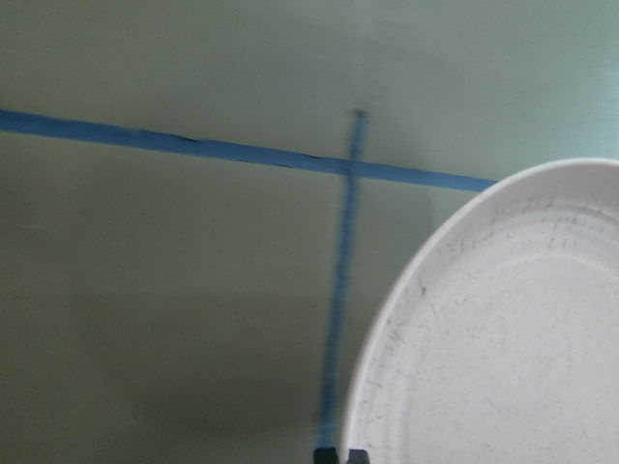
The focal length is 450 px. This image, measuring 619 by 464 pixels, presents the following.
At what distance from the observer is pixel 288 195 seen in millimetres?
270

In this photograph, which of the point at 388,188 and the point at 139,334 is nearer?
the point at 139,334

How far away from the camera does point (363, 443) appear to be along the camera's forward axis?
0.565 feet

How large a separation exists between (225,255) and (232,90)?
94 millimetres

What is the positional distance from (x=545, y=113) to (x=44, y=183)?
354 millimetres

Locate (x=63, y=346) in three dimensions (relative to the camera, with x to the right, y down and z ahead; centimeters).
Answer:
(-12.2, 5.5, 22.2)

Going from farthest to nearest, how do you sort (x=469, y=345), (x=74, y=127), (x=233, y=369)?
1. (x=233, y=369)
2. (x=74, y=127)
3. (x=469, y=345)

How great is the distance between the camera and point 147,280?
23.8 centimetres

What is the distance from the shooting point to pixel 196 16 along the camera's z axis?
24.6cm

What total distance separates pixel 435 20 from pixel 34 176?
0.875 ft

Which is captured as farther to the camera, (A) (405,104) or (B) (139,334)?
(A) (405,104)

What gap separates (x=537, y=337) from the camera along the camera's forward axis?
0.21m

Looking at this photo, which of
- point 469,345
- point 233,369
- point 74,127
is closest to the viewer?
point 469,345

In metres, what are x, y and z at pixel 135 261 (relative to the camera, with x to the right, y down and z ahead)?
(-0.091, 0.014, 0.235)

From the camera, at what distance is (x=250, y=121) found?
0.852ft

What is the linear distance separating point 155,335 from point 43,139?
4.44 inches

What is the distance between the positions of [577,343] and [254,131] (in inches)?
7.89

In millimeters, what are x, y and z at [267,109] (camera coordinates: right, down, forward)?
(-25, -73, 263)

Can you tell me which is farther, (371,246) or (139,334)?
(371,246)

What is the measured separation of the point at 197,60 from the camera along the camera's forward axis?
246 mm

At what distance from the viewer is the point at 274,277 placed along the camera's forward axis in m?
0.27

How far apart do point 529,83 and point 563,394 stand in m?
0.24

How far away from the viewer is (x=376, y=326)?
169mm
